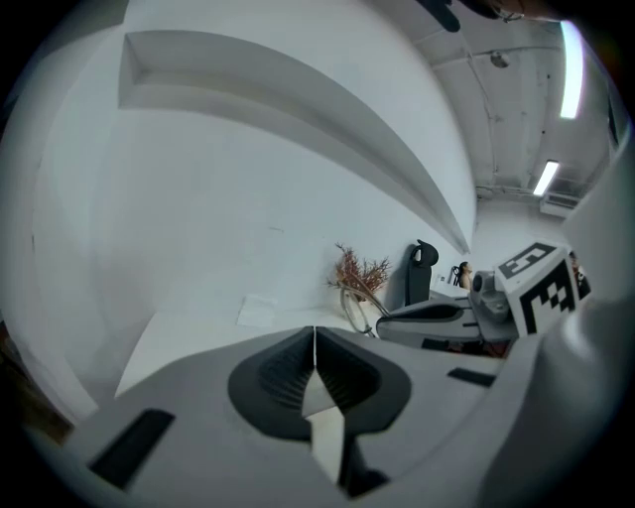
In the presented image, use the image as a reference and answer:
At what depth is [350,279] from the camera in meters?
0.528

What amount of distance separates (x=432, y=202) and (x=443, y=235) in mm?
701

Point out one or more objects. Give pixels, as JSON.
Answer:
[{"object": "glasses", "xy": [356, 310]}]

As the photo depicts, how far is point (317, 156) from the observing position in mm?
462

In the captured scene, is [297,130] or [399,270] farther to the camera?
[399,270]

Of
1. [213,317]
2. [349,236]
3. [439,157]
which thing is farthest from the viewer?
[439,157]

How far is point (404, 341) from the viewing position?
12.0 centimetres

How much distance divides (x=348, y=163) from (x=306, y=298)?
0.553 metres

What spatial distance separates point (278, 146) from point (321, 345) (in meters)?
0.502

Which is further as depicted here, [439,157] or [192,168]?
[439,157]

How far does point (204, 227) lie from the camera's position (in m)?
0.336

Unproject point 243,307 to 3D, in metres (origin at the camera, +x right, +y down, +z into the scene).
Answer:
(-0.230, 0.167, 0.427)

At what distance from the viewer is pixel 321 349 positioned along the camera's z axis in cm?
9.5

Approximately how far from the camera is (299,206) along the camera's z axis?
46.6 cm

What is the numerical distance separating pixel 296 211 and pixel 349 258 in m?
0.256

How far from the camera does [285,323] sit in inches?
17.17

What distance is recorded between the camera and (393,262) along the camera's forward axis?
33.02 inches

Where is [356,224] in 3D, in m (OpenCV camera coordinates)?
(0.167, -0.123, 0.615)
